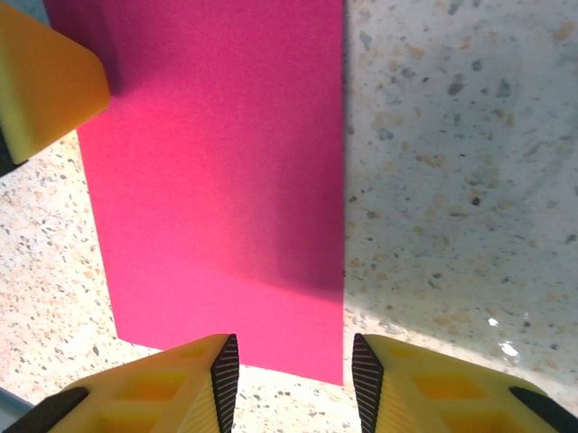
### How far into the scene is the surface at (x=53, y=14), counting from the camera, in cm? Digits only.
11.2

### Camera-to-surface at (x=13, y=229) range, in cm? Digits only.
15.6

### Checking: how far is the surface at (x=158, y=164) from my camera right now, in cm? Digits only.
11.6

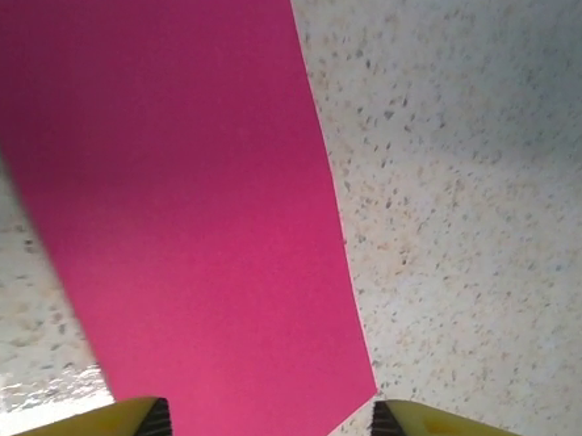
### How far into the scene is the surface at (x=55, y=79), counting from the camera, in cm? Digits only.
12.9

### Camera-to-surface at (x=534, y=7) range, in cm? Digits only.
24.3

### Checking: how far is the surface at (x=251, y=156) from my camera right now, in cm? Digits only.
16.6

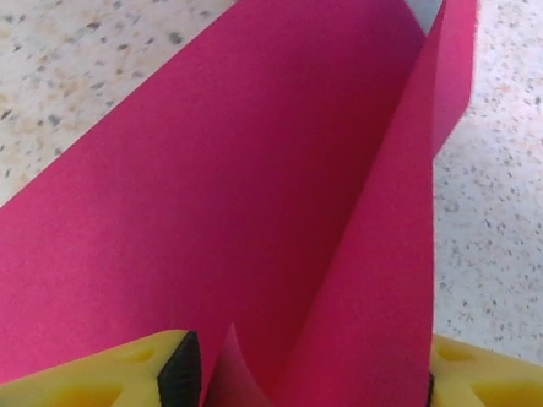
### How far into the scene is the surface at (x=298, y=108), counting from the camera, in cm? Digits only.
16.3

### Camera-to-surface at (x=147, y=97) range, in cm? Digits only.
13.8

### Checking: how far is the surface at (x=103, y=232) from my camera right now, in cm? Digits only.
13.6

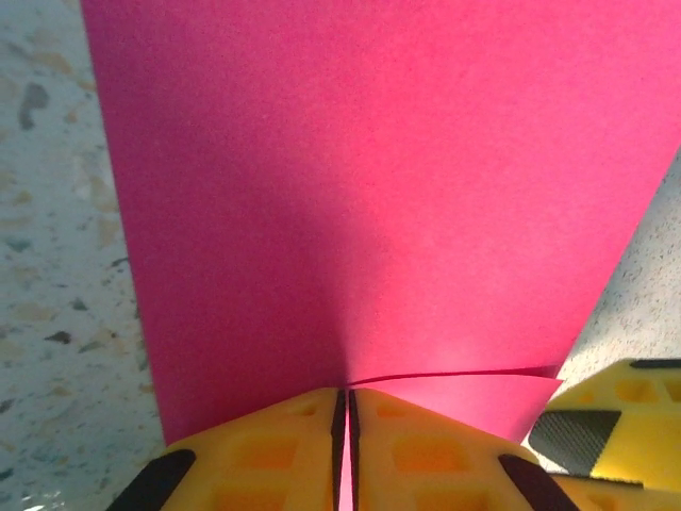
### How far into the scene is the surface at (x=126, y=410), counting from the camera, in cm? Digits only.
6.4

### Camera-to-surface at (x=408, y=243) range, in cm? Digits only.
8.4

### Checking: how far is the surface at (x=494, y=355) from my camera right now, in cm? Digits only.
11.2

